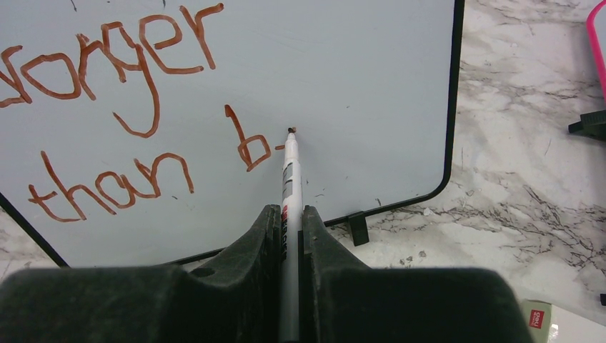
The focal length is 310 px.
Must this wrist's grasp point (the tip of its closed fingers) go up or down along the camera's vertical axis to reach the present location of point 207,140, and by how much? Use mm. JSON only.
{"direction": "up", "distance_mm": 40}

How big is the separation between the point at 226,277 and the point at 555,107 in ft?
1.191

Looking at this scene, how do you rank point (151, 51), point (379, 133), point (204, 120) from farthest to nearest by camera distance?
point (379, 133)
point (204, 120)
point (151, 51)

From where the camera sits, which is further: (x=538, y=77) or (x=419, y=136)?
(x=538, y=77)

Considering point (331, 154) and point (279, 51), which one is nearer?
point (279, 51)

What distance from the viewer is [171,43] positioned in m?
0.162

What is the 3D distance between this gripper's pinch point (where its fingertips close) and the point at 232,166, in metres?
0.076

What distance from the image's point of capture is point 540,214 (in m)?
0.267

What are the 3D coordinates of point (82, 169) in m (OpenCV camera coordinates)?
(-0.139, -0.002, 0.192)

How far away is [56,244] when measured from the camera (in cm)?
21.7

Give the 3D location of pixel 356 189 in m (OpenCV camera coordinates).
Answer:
(0.038, 0.011, 0.232)

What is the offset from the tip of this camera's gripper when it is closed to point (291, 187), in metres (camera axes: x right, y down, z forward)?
(-0.001, -0.012, 0.006)

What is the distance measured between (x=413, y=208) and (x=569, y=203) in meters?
0.137

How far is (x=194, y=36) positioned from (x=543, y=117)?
0.321 meters

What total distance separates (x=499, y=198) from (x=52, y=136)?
33.6 centimetres

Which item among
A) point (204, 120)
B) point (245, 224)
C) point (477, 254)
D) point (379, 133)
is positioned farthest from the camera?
point (477, 254)

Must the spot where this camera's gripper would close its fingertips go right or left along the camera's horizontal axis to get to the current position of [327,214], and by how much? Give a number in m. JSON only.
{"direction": "right", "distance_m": 0.023}

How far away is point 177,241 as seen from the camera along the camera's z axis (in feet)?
0.762

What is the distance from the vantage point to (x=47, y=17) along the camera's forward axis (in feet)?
0.483

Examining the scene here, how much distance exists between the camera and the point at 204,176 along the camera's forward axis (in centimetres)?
20.8

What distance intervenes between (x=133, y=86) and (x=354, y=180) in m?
0.153

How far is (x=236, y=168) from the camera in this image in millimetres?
209

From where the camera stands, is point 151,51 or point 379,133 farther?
point 379,133

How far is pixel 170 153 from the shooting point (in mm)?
196

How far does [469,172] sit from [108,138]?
0.938 feet

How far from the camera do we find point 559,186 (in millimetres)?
275

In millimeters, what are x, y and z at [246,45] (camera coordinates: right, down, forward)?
(-32, -70, 169)
